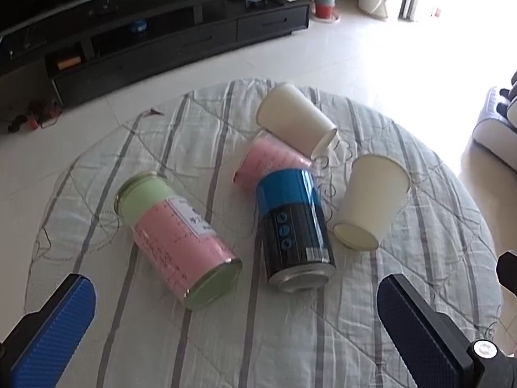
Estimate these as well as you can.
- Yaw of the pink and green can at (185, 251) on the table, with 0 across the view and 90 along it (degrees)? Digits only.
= 47
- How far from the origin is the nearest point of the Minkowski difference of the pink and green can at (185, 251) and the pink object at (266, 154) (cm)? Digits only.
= 7.1
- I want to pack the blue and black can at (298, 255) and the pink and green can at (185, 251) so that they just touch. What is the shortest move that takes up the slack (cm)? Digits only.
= 2.5
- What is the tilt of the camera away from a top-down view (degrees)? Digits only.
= 36
